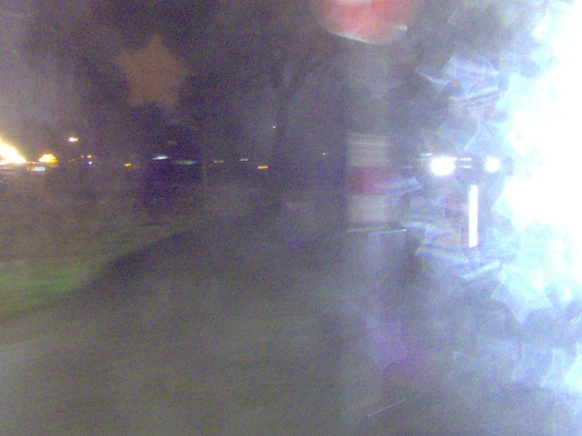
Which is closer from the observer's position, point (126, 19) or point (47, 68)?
point (126, 19)

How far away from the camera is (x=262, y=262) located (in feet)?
32.9

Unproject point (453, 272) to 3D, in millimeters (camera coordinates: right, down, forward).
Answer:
(2206, 707, 9569)

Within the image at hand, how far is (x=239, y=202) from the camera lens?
73.2 feet

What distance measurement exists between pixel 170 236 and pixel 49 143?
2157 centimetres

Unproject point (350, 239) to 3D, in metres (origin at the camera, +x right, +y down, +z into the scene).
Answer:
(1.18, 0.41, 13.68)

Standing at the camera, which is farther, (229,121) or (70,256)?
(229,121)

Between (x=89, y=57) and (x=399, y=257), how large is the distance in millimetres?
18721

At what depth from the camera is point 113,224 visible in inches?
557

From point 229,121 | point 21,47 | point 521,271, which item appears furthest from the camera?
point 21,47

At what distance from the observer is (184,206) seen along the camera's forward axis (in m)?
21.2

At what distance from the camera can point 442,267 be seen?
1018cm

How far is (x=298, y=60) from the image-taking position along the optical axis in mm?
30892

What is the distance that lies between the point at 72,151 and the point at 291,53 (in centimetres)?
1056

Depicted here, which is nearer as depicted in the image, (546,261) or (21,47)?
(546,261)

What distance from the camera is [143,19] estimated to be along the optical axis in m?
26.1

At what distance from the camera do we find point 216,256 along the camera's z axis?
34.7 feet

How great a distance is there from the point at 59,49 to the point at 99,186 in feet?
29.3

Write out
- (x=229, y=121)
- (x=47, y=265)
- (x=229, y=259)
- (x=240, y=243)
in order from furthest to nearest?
(x=229, y=121) → (x=240, y=243) → (x=229, y=259) → (x=47, y=265)

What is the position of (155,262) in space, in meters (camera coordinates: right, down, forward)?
(-1.97, 0.63, 9.60)

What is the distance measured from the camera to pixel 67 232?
12739 millimetres

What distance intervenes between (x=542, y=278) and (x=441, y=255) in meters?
2.24

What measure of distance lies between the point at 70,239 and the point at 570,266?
8.20 metres
